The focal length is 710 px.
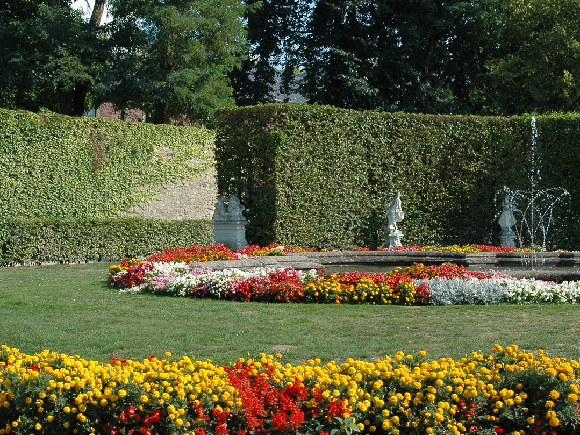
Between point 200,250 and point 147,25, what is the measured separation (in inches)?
554

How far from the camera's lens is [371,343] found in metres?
6.20

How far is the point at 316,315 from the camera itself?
317 inches

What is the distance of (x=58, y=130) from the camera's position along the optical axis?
63.9 ft

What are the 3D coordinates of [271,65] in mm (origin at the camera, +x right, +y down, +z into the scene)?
(-806, -6805, 31855)

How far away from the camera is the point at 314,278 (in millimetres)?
10247

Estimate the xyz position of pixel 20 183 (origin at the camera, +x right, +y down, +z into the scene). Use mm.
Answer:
(-6969, -883, 18600)

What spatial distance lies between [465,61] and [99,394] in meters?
29.5

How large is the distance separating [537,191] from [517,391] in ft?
50.4

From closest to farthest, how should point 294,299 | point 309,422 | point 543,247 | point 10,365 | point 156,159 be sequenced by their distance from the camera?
point 309,422, point 10,365, point 294,299, point 543,247, point 156,159

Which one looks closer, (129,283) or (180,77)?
(129,283)

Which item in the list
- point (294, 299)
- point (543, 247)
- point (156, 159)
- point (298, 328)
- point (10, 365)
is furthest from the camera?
point (156, 159)

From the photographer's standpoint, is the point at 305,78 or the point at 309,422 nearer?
the point at 309,422

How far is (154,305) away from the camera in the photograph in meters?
8.90

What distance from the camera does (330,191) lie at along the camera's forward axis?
1695cm

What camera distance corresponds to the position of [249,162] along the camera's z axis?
17.0 m

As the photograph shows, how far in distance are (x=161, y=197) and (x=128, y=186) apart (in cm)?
155

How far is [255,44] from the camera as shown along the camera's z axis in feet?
104

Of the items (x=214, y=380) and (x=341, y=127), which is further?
(x=341, y=127)

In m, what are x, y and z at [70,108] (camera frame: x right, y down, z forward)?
(-8.26, -4.08, 27.05)

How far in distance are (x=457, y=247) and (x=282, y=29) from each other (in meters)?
18.3

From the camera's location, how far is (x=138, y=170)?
72.1 ft

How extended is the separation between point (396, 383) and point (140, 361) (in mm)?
2501
